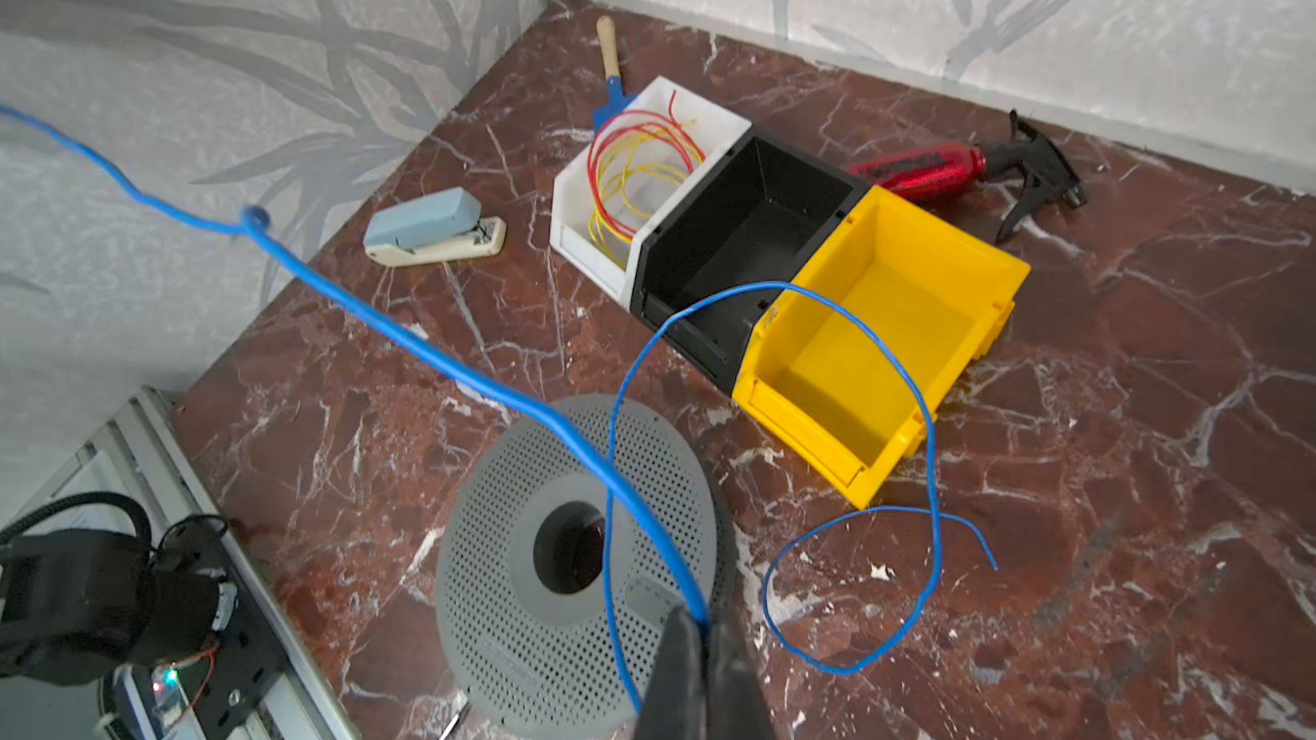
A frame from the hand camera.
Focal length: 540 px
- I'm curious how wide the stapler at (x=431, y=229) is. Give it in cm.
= 7.5
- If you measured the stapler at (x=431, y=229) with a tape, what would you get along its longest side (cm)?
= 14.0
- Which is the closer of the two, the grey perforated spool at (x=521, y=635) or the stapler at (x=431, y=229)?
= grey perforated spool
